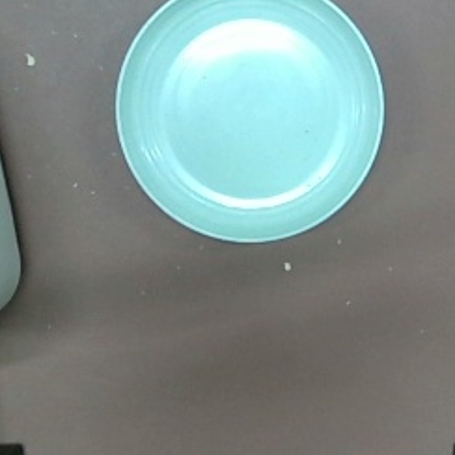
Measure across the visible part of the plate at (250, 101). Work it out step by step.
True size ≈ 19.9 cm
Opposite edges: (116, 108), (383, 108)
Apparent size = 383 − 116 = 267 px
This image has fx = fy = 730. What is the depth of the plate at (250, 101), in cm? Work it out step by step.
Depth = focal length × true size / apparent size = 730 × 19.9 / 267 = 54.4 cm
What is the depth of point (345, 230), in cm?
57.9
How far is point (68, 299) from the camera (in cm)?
57.6
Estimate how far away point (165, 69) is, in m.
0.54
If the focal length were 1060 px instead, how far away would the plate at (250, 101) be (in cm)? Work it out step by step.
Depth = focal length × true size / apparent size = 1060 × 19.9 / 267 = 79.0 cm
